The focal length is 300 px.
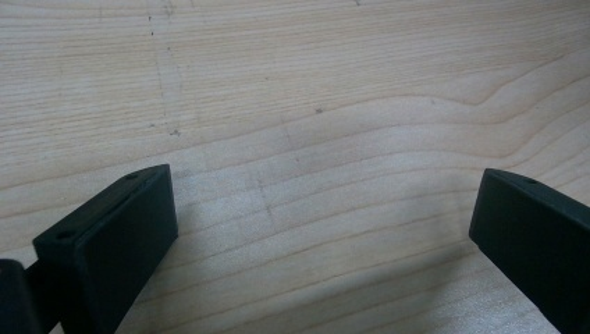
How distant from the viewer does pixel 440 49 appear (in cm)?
13.9

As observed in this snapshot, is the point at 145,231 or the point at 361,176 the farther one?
the point at 361,176

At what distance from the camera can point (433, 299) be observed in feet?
0.31

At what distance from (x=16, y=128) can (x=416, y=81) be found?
158mm

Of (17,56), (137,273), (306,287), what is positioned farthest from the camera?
(17,56)

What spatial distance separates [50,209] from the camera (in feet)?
0.32

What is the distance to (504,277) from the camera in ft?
0.32

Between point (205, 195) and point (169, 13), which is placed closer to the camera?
point (205, 195)

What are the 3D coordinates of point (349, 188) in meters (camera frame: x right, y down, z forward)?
(0.019, 0.008, 0.108)

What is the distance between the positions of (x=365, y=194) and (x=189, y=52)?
9.5 centimetres

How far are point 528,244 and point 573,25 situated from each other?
0.480ft

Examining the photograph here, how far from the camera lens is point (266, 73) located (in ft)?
0.42

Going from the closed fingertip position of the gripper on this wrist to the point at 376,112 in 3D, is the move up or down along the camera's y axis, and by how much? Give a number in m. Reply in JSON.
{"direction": "up", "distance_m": 0.030}

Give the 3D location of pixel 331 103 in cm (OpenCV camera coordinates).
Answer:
(1.5, -2.6, 12.3)

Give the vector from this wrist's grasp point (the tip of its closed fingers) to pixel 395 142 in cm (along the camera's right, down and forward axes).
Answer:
(2.9, -1.7, 0.3)

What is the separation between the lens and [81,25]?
5.23 inches

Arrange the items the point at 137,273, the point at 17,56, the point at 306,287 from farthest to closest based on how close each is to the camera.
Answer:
the point at 17,56, the point at 306,287, the point at 137,273

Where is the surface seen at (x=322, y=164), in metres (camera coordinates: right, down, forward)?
(0.010, -0.001, 0.111)

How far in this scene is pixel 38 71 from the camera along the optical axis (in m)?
0.12

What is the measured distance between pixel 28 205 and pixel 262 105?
8.6 centimetres

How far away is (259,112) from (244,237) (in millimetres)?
49

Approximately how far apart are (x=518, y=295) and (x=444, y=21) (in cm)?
12.4

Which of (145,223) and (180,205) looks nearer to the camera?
(145,223)

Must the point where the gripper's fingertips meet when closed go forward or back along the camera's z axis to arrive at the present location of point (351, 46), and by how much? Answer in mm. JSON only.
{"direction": "forward", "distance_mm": 23}

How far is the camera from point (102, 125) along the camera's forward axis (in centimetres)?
11.3

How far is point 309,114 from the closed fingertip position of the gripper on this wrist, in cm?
2.9

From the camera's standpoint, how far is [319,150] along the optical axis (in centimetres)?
11.3
